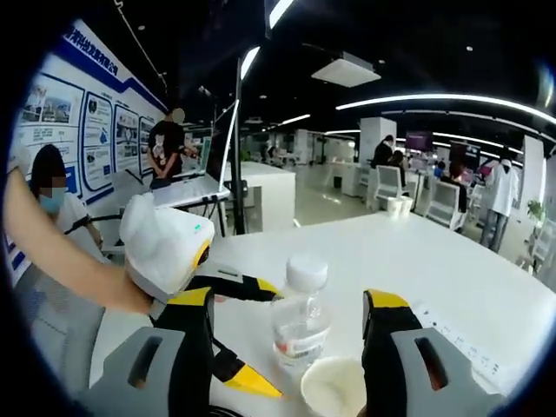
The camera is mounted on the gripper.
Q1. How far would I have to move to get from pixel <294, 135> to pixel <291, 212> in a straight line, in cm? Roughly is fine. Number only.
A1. 354

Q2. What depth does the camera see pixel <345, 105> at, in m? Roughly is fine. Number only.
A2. 4.18

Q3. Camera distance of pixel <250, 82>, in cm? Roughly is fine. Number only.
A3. 357

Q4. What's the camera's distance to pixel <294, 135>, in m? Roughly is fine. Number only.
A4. 4.92

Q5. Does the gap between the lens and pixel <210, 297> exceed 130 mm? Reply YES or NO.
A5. NO.

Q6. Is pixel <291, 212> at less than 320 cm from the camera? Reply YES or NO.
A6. YES.

